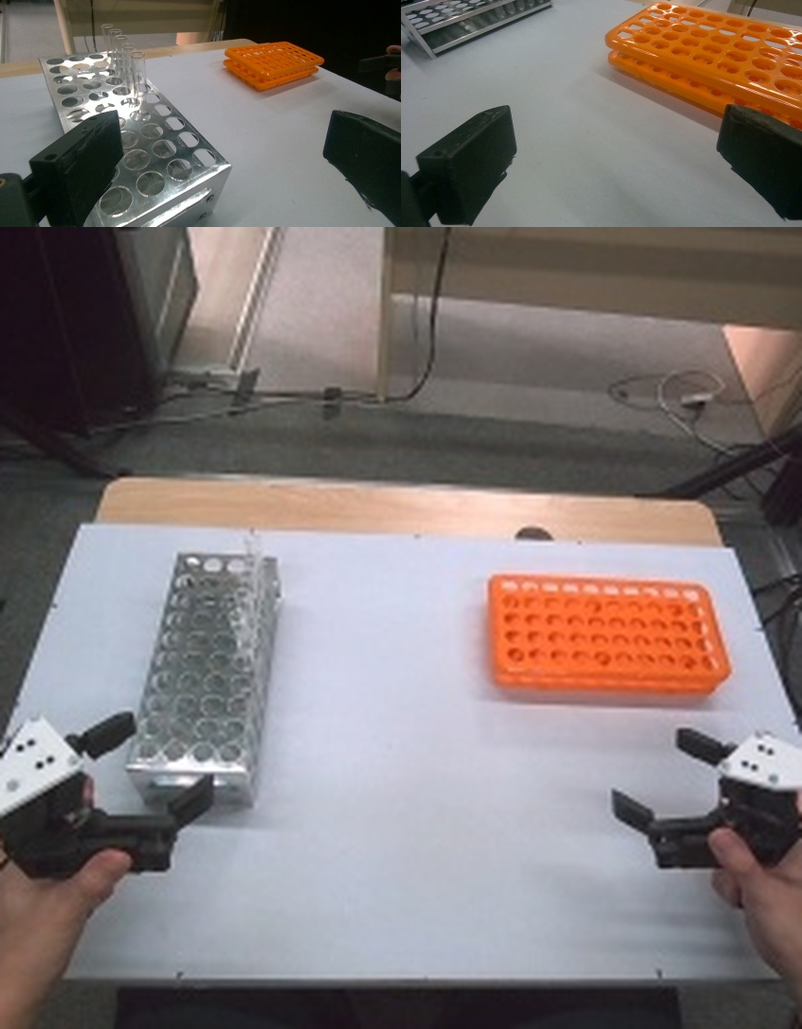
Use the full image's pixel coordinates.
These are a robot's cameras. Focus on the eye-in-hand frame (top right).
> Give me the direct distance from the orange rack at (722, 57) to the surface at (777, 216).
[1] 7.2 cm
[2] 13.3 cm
[2]
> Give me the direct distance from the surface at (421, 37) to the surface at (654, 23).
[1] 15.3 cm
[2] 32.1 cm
[2]
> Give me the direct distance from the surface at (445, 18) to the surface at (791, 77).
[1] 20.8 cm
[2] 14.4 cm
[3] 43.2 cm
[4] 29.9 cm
[3]
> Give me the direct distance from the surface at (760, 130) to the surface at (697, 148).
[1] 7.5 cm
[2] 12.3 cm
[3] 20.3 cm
[2]
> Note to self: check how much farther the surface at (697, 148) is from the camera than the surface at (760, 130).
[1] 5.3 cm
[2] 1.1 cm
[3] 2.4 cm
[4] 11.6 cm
[4]
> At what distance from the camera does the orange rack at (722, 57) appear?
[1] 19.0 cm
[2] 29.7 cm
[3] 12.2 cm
[1]
